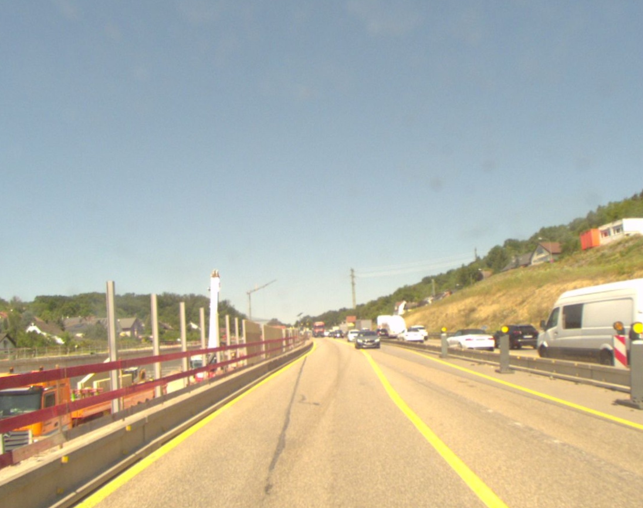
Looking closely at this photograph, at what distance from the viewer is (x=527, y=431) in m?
7.75

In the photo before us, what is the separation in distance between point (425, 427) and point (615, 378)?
568 centimetres

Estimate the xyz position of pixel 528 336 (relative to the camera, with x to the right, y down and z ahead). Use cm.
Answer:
(1194, 485, 3046)

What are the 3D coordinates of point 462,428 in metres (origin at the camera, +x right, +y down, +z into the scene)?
(2.24, 2.77, 8.16)

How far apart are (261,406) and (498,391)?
18.6 ft

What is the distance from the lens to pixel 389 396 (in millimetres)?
12163

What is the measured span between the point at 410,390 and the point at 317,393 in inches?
94.0

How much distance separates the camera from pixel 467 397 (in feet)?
38.0

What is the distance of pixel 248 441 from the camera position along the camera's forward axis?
784cm

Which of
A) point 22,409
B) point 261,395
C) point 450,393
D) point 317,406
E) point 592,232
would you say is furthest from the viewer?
point 592,232

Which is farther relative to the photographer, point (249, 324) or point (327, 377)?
point (249, 324)

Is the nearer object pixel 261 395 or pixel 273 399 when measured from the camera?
pixel 273 399

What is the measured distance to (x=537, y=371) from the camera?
15.7 m

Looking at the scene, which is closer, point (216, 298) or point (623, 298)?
point (623, 298)

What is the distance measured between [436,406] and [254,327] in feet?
164

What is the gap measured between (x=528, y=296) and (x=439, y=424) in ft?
184

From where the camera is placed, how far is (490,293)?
7986 cm

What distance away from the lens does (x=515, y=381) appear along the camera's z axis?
14592 millimetres

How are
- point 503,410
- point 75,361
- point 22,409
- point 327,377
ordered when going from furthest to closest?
1. point 75,361
2. point 22,409
3. point 327,377
4. point 503,410

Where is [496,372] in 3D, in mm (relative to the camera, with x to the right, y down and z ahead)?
(5610, 3844, 16784)

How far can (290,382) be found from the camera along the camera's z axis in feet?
54.9

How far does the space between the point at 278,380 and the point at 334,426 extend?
8.94 meters

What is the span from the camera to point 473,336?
28.2 metres
